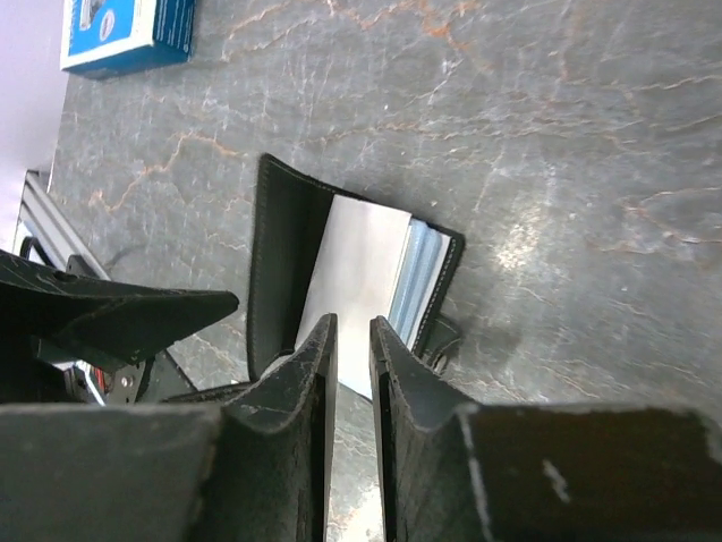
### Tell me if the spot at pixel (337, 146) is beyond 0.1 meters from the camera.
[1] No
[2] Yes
2

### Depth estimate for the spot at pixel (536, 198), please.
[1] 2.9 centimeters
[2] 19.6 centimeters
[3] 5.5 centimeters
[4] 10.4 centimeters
2

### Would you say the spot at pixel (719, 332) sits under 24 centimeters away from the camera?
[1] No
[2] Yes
2

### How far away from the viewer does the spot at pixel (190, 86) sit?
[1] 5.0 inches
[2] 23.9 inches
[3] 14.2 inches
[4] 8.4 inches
3

